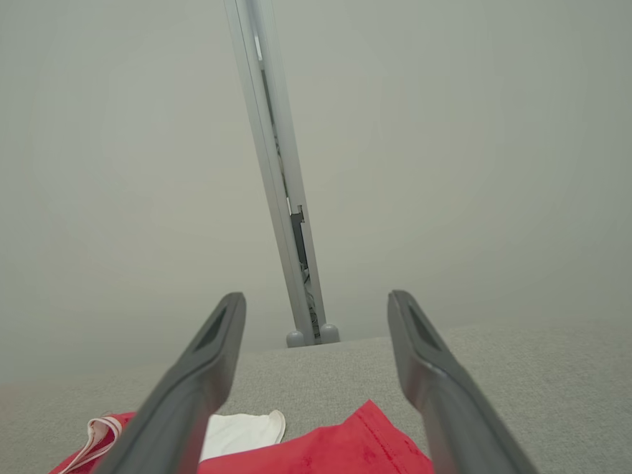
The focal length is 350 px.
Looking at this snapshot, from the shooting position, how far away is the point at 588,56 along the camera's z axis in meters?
0.59

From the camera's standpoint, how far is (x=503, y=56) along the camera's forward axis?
0.60m

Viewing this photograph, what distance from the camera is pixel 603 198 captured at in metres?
0.65

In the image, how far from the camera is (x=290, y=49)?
2.038 feet

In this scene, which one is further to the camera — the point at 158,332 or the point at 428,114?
the point at 158,332

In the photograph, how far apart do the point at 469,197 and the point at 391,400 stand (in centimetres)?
46.7

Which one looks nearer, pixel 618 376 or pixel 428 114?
pixel 618 376

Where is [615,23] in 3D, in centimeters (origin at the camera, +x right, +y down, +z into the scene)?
(47.9, -34.3, 58.1)

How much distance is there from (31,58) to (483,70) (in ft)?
2.55

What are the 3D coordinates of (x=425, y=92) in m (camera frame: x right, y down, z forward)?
(0.185, -0.244, 0.625)

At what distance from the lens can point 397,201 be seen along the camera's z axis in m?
0.67

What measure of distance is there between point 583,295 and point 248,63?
77.1 cm

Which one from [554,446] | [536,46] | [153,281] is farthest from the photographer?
[153,281]

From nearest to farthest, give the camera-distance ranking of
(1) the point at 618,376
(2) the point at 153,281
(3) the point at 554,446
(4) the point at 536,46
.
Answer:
(3) the point at 554,446, (1) the point at 618,376, (4) the point at 536,46, (2) the point at 153,281

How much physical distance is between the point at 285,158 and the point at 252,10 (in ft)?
0.79

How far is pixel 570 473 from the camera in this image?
22.0 centimetres

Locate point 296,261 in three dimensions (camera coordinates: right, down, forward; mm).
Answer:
(-40, 50, 709)

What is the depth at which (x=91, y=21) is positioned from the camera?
2.018 ft

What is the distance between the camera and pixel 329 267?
71.5 cm

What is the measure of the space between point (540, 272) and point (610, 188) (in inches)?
7.43

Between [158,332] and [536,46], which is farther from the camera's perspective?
[158,332]

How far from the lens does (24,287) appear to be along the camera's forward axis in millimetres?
737

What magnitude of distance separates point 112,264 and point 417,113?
657 mm
